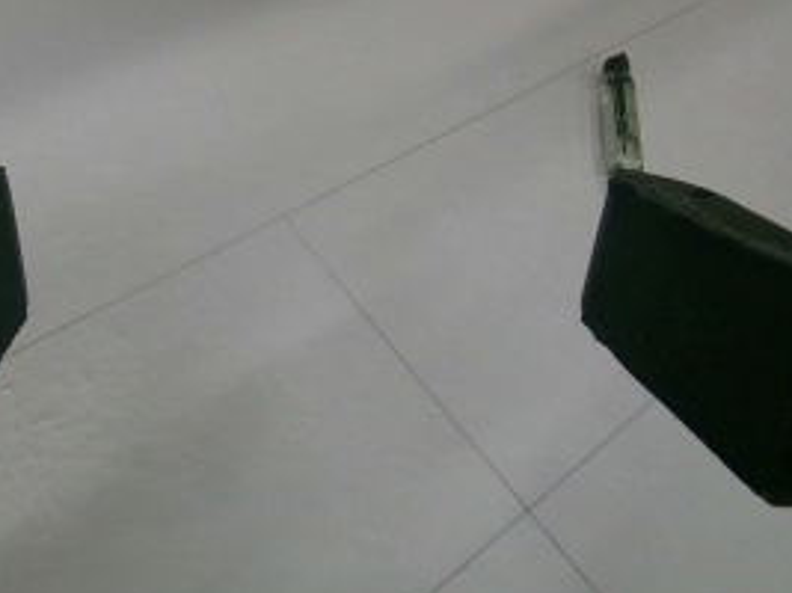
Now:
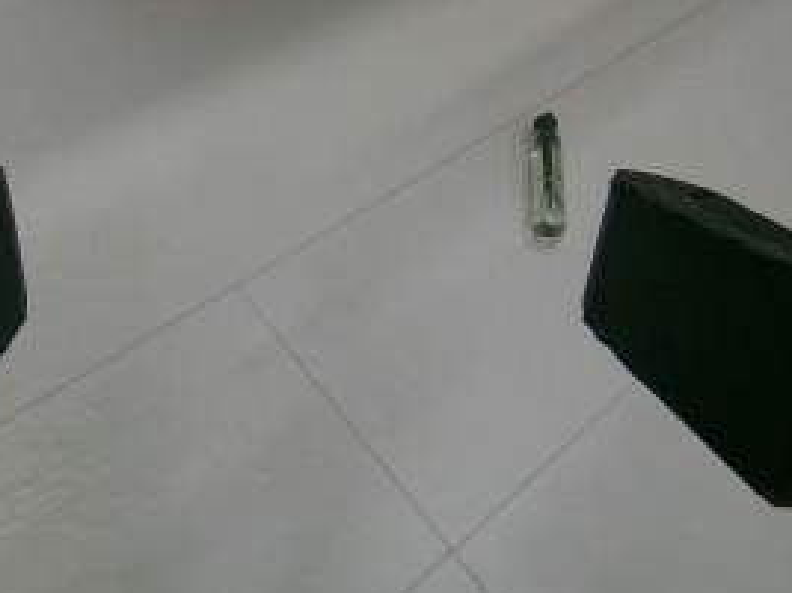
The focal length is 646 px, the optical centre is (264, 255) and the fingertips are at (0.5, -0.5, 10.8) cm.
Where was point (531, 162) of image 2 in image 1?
[602, 106]
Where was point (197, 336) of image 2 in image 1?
[239, 267]
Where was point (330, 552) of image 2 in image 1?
[391, 505]
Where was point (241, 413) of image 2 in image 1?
[289, 351]
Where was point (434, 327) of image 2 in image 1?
[500, 270]
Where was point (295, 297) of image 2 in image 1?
[347, 232]
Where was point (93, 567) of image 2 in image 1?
[122, 511]
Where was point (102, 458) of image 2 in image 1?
[133, 392]
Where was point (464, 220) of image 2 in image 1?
[530, 162]
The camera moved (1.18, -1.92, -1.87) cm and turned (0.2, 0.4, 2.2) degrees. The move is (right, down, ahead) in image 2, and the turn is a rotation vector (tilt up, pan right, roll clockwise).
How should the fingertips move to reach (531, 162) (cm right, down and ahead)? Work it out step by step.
In image 1: (602, 106)
Lens distortion: small
With the camera's turn undone = (602, 106) rotated by (-0.2, -0.4, -2.2) degrees = (590, 96)
Disparity in y = 96 - 162 = -66 px
Pixels from centre = 96 - 255 = -159 px
Depth = (focal length × move down - pixels from centre × move ahead) / disparity = (646 × (-1.92) - (-159) × (-1.87)) / (-66) = (-1240.32 - 297.33) / (-66) = -1537.65 / (-66) = 23.3 cm
Right of the camera = (x - centre x) × depth / focal length = (531 - 264) × 23.3 / 646 = 9.6 cm
Down from the camera = (y - centre y) × depth / focal length = (162 - 255) × 23.3 / 646 = -3.4 cm
From the fingertips = (right, down, depth) - fingertips = (9.6, -3.4, 23.3) - (0.5, -0.5, 10.8) = (9.1, -2.9, 12.5) cm
Between the fingers? no
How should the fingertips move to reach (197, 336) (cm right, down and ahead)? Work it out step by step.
In image 1: (239, 267)
Lens distortion: small
With the camera's turn undone = (239, 267) rotated by (-0.2, -0.4, -2.2) degrees = (235, 270)
Disparity in y = 270 - 336 = -66 px
Pixels from centre = 270 - 255 = 15 px
Depth = (focal length × move down - pixels from centre × move ahead) / disparity = (646 × (-1.92) - 15 × (-1.87)) / (-66) = (-1240.32 - (-28.05)) / (-66) = -1212.27 / (-66) = 18.4 cm
Right of the camera = (x - centre x) × depth / focal length = (197 - 264) × 18.4 / 646 = -1.9 cm
Down from the camera = (y - centre y) × depth / focal length = (336 - 255) × 18.4 / 646 = 2.3 cm
From the fingertips = (right, down, depth) - fingertips = (-1.9, 2.3, 18.4) - (0.5, -0.5, 10.8) = (-2.4, 2.8, 7.6) cm
Between the fingers? no
